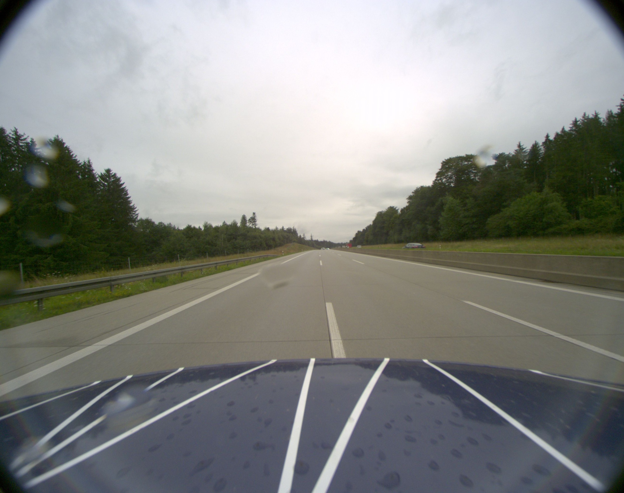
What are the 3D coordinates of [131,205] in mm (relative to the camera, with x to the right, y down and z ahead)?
(-49690, -11712, 59787)

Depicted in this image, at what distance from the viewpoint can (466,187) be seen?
70387 mm

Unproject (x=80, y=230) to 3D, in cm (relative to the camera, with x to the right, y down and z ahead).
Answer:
(-4150, -336, 3905)

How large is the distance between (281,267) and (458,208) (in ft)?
208

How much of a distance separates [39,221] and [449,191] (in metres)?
99.4

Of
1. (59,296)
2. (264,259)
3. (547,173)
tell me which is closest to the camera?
(59,296)

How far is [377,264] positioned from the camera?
59.2 feet

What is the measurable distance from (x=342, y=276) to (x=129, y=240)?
67.1 m

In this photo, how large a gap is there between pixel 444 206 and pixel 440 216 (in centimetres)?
422

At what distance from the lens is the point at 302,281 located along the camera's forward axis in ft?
35.3

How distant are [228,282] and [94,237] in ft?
149

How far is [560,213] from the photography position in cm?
3804

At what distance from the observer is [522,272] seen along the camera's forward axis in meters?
9.35

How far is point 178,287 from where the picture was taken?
33.5ft

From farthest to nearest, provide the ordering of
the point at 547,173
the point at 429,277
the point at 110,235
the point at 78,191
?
the point at 547,173 → the point at 110,235 → the point at 78,191 → the point at 429,277

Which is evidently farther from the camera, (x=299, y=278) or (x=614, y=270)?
(x=299, y=278)

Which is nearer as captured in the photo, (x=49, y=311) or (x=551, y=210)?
(x=49, y=311)

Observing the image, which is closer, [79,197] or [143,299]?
[143,299]

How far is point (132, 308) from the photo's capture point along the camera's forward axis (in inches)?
261

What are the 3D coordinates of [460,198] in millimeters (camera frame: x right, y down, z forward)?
(45427, -15487, 67379)

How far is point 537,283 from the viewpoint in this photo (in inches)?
332

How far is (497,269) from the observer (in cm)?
1064

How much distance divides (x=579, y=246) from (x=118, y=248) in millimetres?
84527
